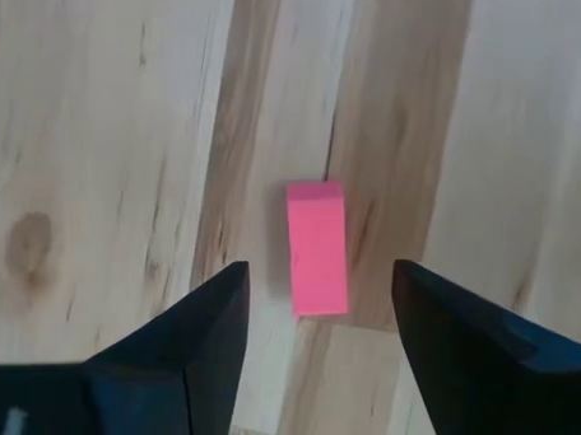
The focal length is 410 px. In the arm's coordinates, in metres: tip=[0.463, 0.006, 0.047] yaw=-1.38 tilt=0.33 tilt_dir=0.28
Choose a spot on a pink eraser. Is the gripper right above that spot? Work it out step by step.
Pink eraser: at (316, 247)
Spot straight below the gripper: (320, 254)
Gap right in the picture ≈ -0.002 m
Gap up in the picture ≈ 0.002 m
Picture right, in the arm's axes = (cos(yaw), sin(yaw)) = (cos(-1.38), sin(-1.38)) = (0.190, -0.982)
Picture up, in the arm's axes = (-sin(yaw), cos(yaw)) = (0.982, 0.190)
Move = gap right × picture right + gap up × picture up = -0.002 × (0.190, -0.982) + 0.002 × (0.982, 0.190) = (0.002, 0.002) m
Goal = tip + move = (0.463, 0.006) + (0.002, 0.002) = (0.465, 0.008) m
Length of the move = √(0.002² + 0.002²) = 0.003 m
Lined up (within 0.02 m)? 0.003 < 0.02, so yes
